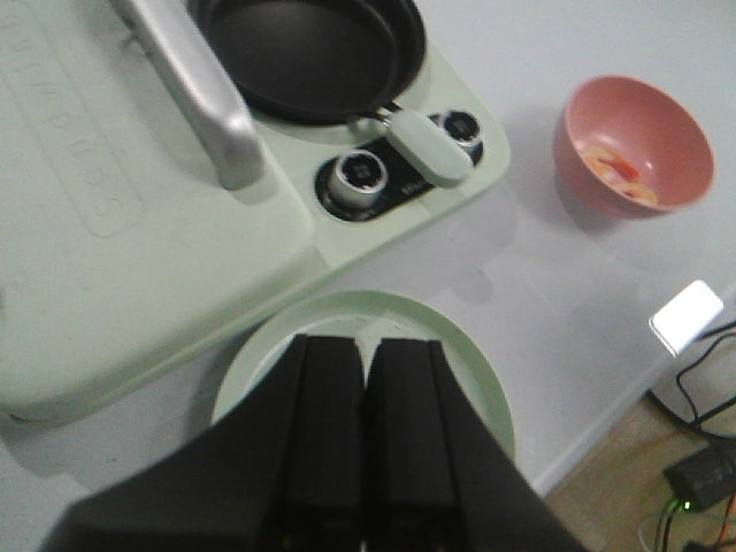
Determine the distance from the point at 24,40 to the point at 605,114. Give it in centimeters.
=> Approx. 44.0 cm.
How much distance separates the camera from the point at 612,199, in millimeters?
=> Approx. 429 mm.
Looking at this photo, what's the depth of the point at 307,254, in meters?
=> Approx. 0.294 m.
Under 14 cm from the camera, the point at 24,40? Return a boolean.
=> False
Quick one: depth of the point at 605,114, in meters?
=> Approx. 0.503 m.
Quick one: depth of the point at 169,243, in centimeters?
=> Approx. 26.7 cm.
